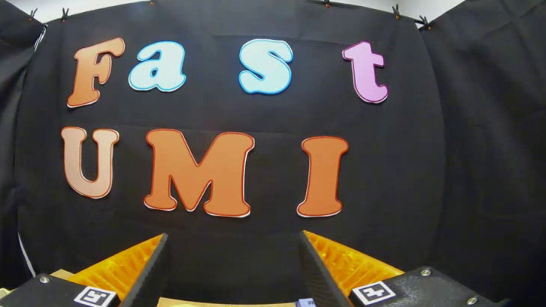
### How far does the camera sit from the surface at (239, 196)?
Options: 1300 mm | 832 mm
832 mm

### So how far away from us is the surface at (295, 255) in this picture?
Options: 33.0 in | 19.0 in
33.0 in

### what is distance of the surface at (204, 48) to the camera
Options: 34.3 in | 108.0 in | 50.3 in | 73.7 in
34.3 in

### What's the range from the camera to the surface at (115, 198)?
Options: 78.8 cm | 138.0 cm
78.8 cm

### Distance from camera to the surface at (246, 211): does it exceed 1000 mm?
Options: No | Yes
No

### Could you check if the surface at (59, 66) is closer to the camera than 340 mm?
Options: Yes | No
No

